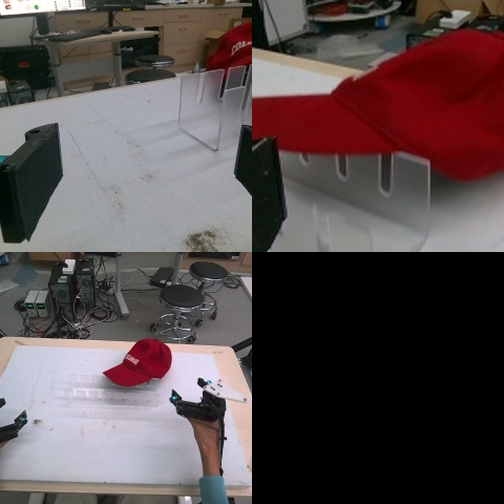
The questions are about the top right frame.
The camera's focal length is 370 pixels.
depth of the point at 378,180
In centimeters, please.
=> 25.9 cm
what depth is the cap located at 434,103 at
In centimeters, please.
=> 26.9 cm
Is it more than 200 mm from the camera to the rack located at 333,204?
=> yes
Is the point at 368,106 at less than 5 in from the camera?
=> no
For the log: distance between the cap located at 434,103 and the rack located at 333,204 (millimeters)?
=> 114 mm
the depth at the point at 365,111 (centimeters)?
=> 25.0 cm
